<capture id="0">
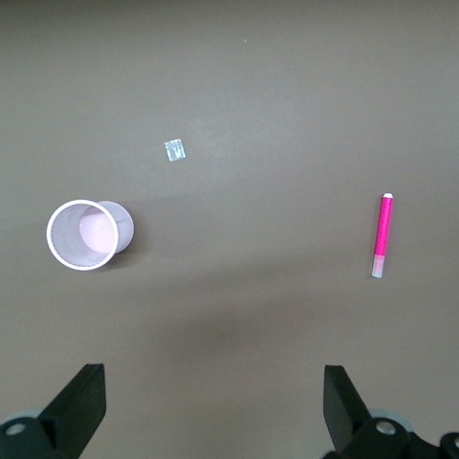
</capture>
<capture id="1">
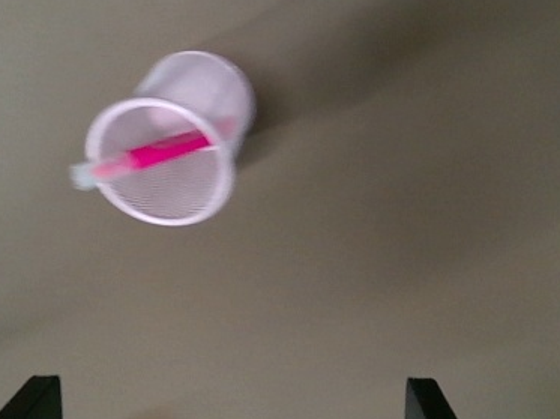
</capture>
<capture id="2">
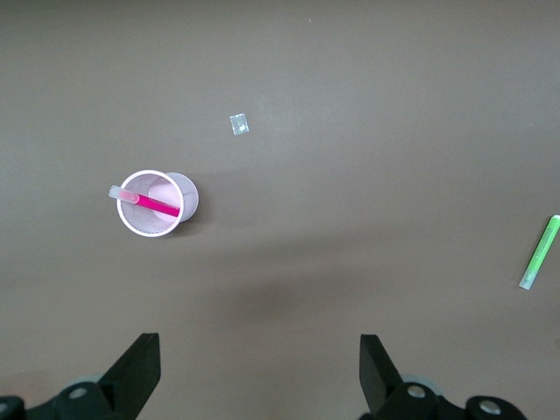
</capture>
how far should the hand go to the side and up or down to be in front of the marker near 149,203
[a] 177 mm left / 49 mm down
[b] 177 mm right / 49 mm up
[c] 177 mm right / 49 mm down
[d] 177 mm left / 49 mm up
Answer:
d
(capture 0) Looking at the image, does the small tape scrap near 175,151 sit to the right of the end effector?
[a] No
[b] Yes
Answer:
a
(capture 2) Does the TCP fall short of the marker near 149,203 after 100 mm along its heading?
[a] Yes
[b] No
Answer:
a
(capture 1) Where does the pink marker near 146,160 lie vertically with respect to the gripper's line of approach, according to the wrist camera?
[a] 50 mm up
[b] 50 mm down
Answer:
a
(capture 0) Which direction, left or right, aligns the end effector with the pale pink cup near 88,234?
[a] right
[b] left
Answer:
b
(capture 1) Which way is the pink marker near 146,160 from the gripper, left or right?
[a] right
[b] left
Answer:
b
